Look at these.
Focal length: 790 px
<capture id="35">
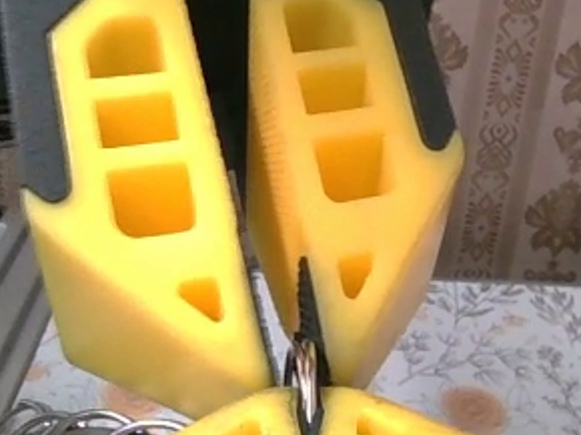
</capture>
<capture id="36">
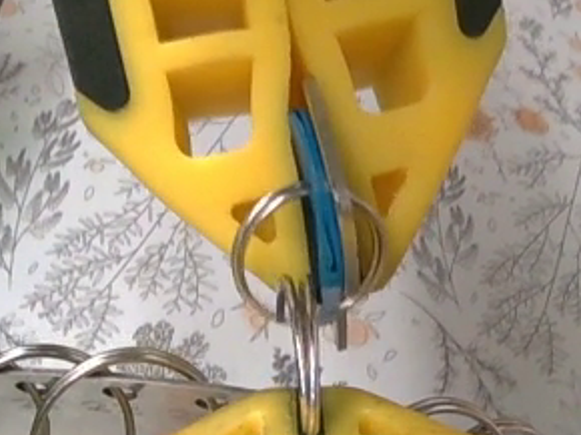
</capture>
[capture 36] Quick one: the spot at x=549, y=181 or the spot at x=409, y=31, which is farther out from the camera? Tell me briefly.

The spot at x=549, y=181 sits farther back.

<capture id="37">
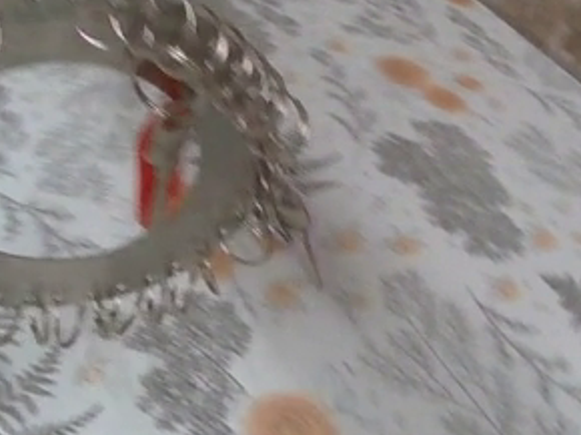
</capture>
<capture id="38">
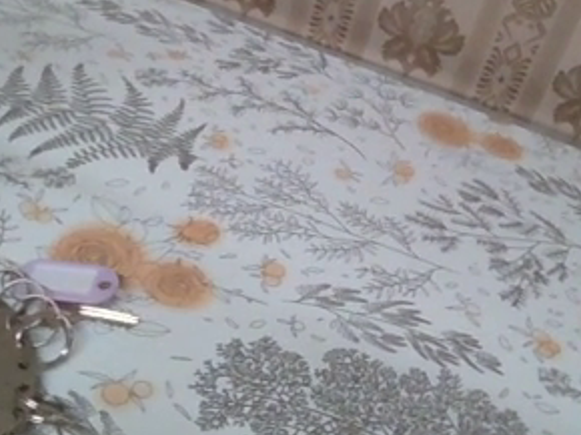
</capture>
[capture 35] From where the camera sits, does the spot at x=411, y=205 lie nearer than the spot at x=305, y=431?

Nope

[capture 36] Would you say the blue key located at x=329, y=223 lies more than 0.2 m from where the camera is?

Nope

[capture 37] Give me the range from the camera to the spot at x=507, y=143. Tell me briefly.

About 0.557 m from the camera.

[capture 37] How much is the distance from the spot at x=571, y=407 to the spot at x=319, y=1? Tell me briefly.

Looks like 0.389 m.

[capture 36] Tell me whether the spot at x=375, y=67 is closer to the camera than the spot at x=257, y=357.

Yep

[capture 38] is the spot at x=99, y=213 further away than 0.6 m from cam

Nope

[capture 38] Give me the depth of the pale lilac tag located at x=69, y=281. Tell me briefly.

Roughly 0.366 m.

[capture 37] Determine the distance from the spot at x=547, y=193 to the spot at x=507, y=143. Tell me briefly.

I get 0.053 m.

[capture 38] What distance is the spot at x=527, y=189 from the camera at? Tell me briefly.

0.511 m.

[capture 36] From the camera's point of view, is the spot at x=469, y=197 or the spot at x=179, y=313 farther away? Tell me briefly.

Looks like the spot at x=469, y=197.

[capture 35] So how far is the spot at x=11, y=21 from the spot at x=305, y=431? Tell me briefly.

0.070 m or so.

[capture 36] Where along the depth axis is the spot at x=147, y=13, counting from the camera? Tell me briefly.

Looks like 0.086 m.

